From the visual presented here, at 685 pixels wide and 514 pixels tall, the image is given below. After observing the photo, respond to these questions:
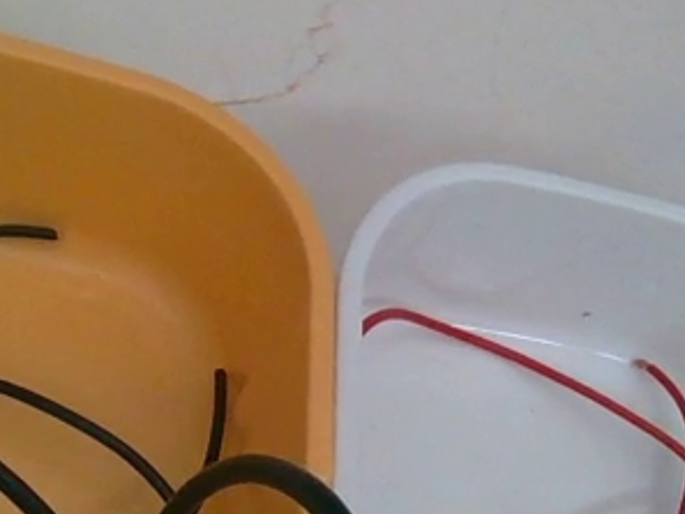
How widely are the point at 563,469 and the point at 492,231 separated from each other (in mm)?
78

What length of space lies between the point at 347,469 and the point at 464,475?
8.8cm

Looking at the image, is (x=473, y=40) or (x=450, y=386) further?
(x=473, y=40)

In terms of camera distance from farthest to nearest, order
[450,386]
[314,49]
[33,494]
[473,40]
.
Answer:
[473,40] → [314,49] → [450,386] → [33,494]

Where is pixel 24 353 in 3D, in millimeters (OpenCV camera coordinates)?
(-80, 25, 229)

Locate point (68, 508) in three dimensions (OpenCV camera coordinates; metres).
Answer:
(-0.065, 0.060, 0.214)

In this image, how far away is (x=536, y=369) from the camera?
0.913ft

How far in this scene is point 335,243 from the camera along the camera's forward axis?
28.5 cm

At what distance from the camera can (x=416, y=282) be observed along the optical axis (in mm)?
256

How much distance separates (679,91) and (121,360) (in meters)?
0.269

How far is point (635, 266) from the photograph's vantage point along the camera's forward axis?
0.264m

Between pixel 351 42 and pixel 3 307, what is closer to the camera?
pixel 3 307

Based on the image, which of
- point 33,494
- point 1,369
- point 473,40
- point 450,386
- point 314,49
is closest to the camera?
point 33,494

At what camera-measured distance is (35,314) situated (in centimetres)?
23.5

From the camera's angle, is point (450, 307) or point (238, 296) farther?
point (450, 307)

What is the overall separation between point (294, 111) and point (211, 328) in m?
0.096

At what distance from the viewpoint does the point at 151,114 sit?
209 mm

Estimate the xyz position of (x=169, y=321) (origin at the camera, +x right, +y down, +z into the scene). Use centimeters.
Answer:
(-4.6, 1.8, 24.4)

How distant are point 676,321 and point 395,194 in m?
0.117

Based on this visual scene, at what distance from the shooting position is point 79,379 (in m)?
0.230

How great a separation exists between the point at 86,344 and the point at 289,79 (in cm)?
12.3

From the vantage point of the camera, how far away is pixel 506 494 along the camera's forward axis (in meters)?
0.257

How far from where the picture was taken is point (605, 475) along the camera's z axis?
0.271 meters
